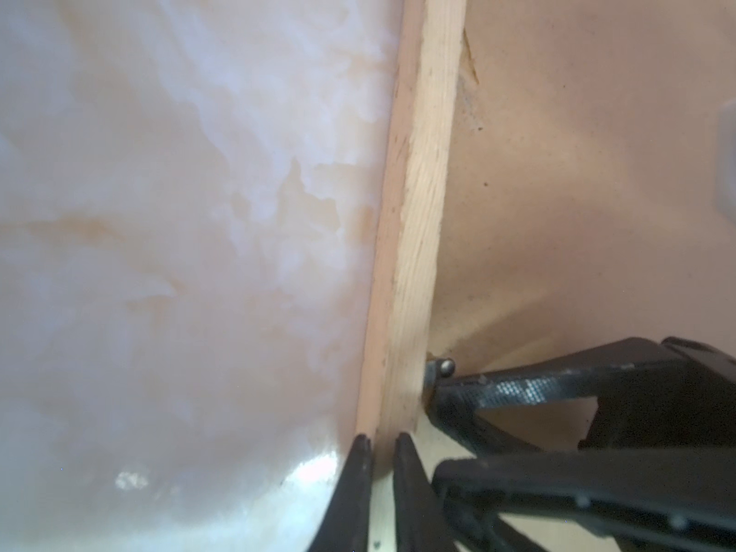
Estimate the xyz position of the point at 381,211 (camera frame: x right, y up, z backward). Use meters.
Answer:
(0.005, 0.021, -0.110)

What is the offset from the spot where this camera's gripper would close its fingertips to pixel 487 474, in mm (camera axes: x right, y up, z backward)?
(24, 8, 24)

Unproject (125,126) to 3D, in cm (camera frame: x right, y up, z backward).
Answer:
(-6.6, 3.8, -8.7)

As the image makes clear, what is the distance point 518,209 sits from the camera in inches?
5.02

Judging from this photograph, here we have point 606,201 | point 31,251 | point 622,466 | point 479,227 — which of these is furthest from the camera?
point 606,201

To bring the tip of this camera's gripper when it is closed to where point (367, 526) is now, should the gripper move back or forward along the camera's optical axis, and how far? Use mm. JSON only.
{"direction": "back", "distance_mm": 24}

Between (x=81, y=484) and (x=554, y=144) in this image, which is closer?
(x=81, y=484)

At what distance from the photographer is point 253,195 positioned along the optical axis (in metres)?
0.097

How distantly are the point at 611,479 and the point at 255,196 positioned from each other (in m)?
0.110

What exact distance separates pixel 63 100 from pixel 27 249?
0.121ft

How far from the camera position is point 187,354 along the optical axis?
9.4 cm

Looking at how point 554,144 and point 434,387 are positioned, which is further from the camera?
point 554,144

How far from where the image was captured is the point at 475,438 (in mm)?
104

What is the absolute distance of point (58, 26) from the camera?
8.2cm

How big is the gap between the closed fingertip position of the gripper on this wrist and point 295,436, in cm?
3.0

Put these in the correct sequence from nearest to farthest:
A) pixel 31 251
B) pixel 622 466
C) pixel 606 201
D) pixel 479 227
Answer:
1. pixel 622 466
2. pixel 31 251
3. pixel 479 227
4. pixel 606 201

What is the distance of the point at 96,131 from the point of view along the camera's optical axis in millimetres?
85

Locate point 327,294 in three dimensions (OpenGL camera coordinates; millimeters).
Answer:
(-14, -6, -106)

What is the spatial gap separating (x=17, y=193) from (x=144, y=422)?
0.064 m

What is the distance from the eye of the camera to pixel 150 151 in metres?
0.089

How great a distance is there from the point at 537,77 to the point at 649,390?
4.63 inches

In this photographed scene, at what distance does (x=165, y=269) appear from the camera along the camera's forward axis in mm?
92

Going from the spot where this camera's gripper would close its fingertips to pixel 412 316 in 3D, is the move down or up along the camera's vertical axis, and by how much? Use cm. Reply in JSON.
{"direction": "up", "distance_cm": 3.9}

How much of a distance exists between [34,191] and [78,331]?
3.5 cm

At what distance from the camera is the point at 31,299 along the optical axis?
0.083 metres

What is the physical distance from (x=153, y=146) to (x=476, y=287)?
0.377ft
